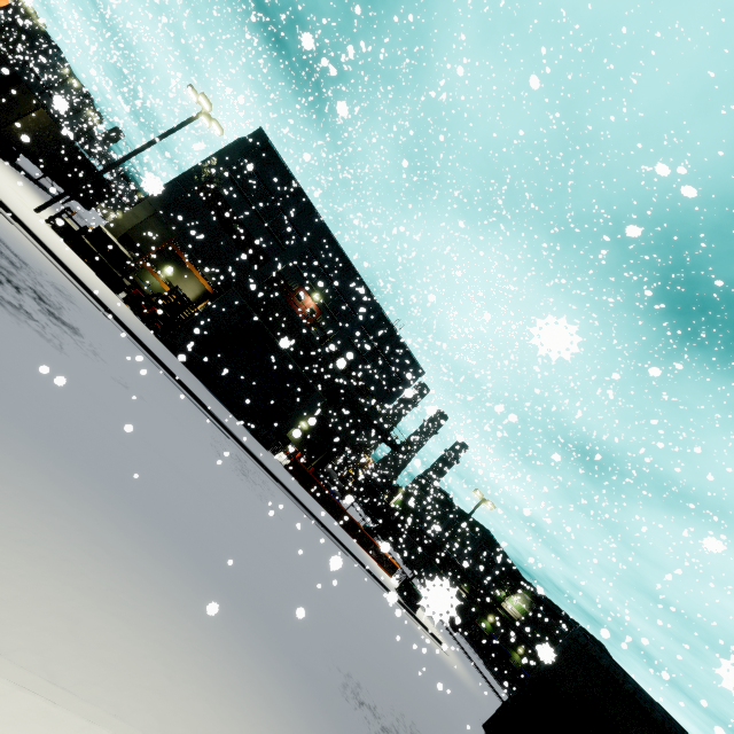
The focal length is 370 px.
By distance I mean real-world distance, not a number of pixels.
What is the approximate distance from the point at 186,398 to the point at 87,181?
12048 mm

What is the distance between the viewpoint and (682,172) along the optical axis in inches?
219

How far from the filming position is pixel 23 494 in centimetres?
451

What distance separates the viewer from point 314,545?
16.1m

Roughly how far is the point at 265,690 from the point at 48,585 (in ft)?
12.1

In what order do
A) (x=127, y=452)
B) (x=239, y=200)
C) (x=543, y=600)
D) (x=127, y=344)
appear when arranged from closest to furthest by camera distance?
1. (x=127, y=452)
2. (x=127, y=344)
3. (x=239, y=200)
4. (x=543, y=600)

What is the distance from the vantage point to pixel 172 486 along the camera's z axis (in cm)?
829

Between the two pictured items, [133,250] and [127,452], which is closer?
[127,452]

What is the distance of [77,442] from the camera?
639 centimetres

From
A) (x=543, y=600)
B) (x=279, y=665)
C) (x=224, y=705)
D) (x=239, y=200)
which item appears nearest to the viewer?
(x=224, y=705)

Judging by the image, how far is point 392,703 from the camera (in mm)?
9805

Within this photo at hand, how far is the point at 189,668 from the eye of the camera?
185 inches

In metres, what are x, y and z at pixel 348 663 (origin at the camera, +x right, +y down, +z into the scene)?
(-0.48, 7.48, 9.26)

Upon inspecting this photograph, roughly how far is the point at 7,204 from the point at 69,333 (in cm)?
816

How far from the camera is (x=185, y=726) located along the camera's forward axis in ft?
13.1

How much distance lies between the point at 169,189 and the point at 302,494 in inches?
903

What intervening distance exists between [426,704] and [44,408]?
14341 mm

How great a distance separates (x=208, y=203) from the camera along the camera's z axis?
89.5ft

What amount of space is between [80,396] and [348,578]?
13.7 metres

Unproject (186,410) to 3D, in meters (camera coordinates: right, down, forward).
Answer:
(-7.25, 1.73, 14.73)

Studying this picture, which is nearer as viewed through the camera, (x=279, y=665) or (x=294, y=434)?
(x=294, y=434)

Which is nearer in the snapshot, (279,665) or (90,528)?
(90,528)

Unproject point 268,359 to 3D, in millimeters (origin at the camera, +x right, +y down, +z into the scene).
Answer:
(-6149, -468, 23016)
